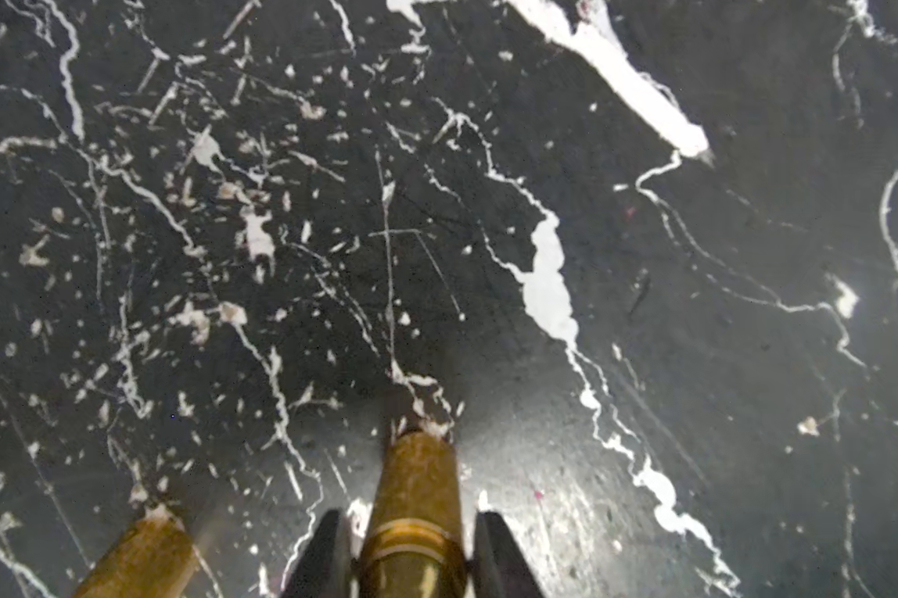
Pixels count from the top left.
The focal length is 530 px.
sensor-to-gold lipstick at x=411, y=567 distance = 8 cm
